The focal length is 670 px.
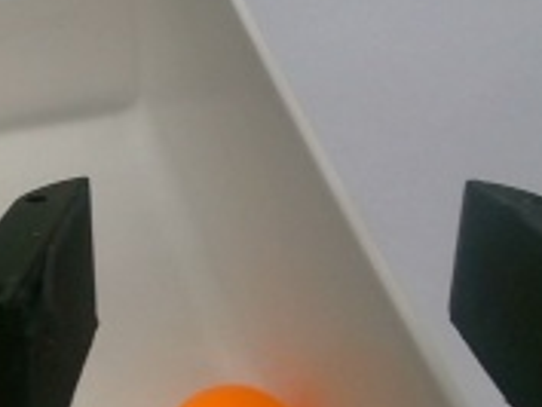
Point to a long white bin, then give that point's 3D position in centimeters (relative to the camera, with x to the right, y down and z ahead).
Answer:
[22,53], at (-8.7, -5.3, 22.8)

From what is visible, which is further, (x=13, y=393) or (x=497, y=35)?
(x=497, y=35)

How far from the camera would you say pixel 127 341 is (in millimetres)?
215

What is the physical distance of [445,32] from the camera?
33.1 centimetres

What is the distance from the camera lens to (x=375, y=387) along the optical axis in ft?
0.472

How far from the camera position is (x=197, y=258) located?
0.770 ft

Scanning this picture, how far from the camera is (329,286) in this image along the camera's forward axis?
15.3cm

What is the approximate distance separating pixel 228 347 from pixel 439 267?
0.087m

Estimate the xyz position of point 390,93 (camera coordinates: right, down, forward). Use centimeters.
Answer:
(5.2, -4.9, 30.2)

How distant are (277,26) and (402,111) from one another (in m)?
0.071

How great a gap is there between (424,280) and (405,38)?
0.424 ft

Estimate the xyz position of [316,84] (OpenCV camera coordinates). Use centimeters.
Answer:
(1.9, -5.2, 29.8)

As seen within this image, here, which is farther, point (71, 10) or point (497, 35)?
point (497, 35)

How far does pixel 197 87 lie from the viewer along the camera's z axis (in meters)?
0.206

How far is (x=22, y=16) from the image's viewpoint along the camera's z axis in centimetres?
21.9

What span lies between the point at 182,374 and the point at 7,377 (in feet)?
0.485

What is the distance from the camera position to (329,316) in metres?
0.157

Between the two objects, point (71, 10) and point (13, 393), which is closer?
point (13, 393)
